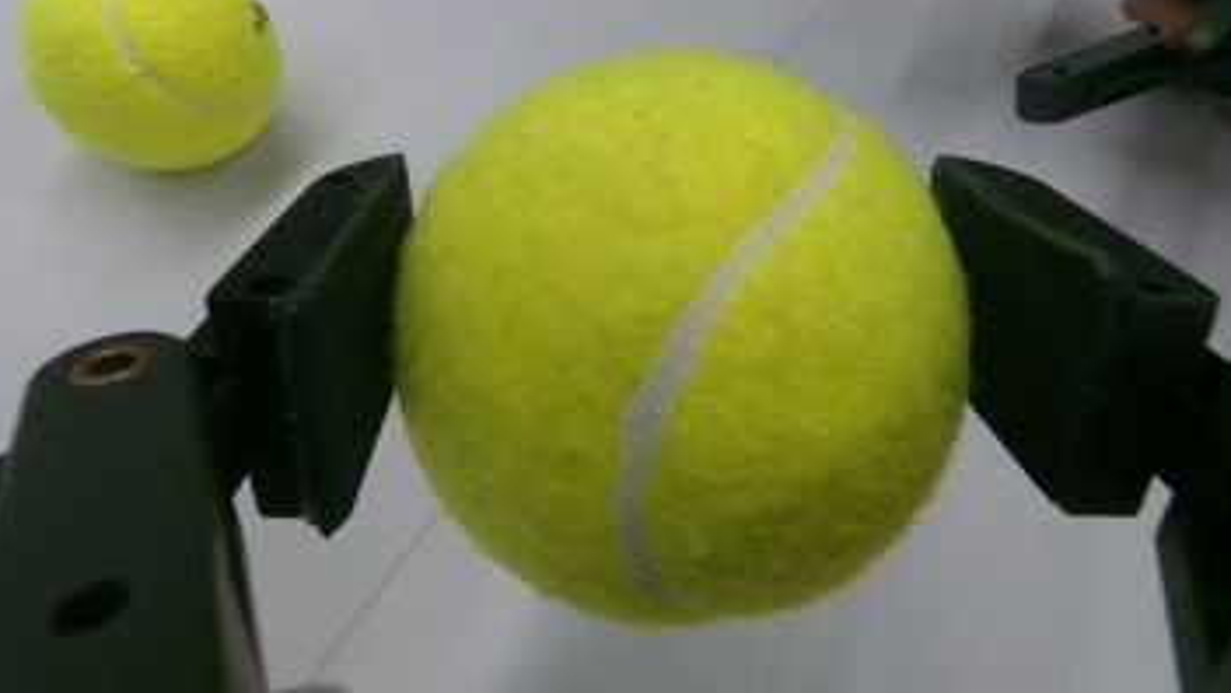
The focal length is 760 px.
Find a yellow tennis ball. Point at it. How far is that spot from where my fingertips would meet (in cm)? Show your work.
Where the fingertips would meet: pixel (652, 240), depth ≈ 10.8 cm
Yellow tennis ball: pixel (683, 313), depth ≈ 7.4 cm
Ahead = object depth − fingertip depth = 7.4 − 10.8 = -3.4 cm
Right of the fingertips ≈ 0.2 cm
Down from the fingertips ≈ 0.9 cm
Total distance = √(ahead² + right² + down²) = √((-3.4)² + 0.2² + 0.9²) = 3.5 cm
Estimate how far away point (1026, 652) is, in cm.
19.6
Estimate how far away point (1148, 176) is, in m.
0.303
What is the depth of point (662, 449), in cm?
7.5
